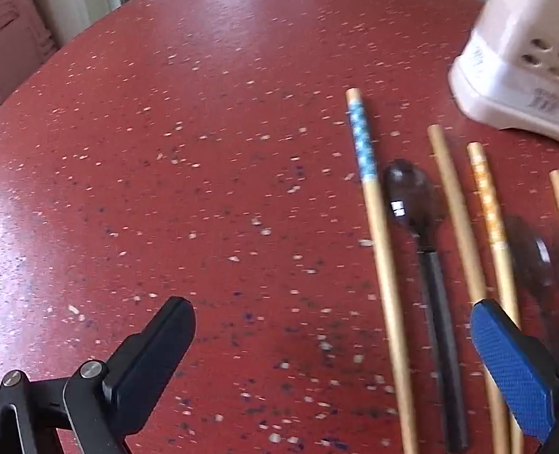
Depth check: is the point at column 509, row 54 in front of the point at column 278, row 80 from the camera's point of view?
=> Yes
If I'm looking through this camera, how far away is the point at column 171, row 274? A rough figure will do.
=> 0.15 m
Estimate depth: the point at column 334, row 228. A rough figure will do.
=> 0.16 m
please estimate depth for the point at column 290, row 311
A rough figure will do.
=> 0.14 m
